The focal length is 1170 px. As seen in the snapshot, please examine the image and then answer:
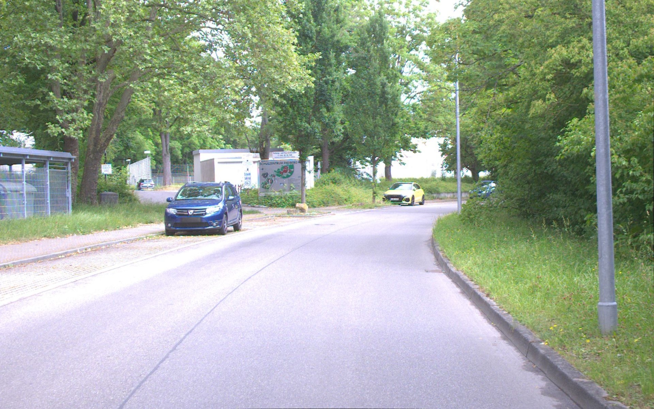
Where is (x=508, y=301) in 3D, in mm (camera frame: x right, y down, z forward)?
(2155, 1179, 13732)

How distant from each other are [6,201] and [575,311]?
83.5ft

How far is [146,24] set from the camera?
4229cm

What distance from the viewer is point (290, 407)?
817cm

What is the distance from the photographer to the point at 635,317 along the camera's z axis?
11.2 m

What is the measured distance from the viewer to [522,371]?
9910 mm

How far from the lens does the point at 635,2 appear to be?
64.1 feet

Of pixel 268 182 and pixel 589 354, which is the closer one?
pixel 589 354

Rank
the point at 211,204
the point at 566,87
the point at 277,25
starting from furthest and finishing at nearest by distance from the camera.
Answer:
the point at 277,25
the point at 211,204
the point at 566,87

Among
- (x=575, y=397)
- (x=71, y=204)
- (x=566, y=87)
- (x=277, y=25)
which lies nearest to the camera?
(x=575, y=397)

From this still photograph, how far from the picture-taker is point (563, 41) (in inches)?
828

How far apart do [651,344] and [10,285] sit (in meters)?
10.8

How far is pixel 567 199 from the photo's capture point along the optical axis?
26.8 metres

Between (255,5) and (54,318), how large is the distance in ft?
97.9

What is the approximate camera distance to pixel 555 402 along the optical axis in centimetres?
850

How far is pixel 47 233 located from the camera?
3009 cm

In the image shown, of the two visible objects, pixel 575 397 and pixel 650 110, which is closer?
pixel 575 397

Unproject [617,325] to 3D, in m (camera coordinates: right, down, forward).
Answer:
(2.57, 1.09, 10.24)

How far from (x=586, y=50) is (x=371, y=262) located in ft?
19.5

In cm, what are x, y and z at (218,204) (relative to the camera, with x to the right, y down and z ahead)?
(-297, 12, 3253)

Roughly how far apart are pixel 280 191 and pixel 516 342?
178ft

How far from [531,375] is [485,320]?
372cm

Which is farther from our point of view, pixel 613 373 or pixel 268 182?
pixel 268 182
